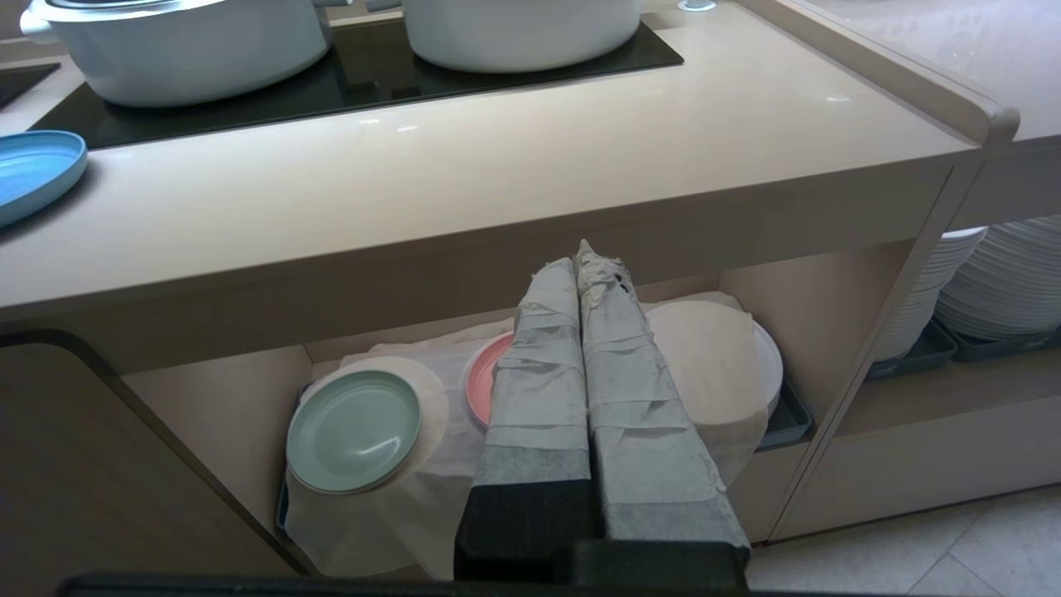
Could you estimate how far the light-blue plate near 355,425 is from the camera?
The camera is 30in from the light-blue plate near 355,425.
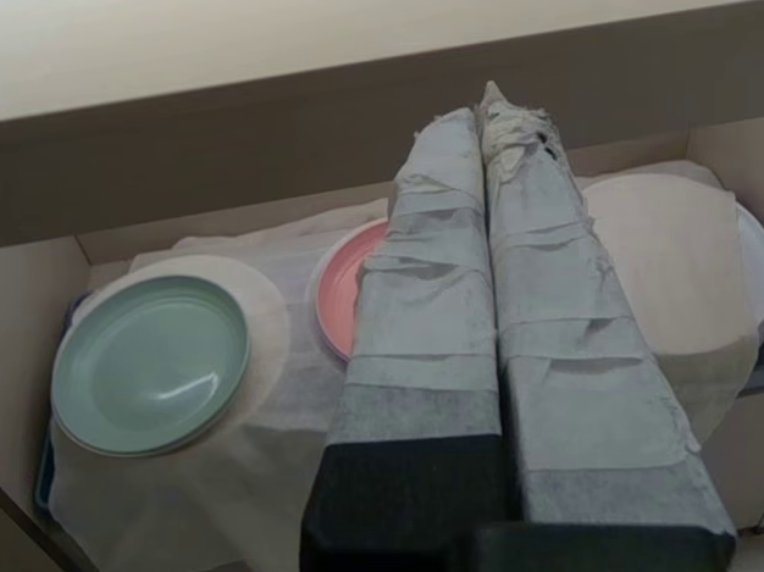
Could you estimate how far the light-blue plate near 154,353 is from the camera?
The camera is 30in from the light-blue plate near 154,353.
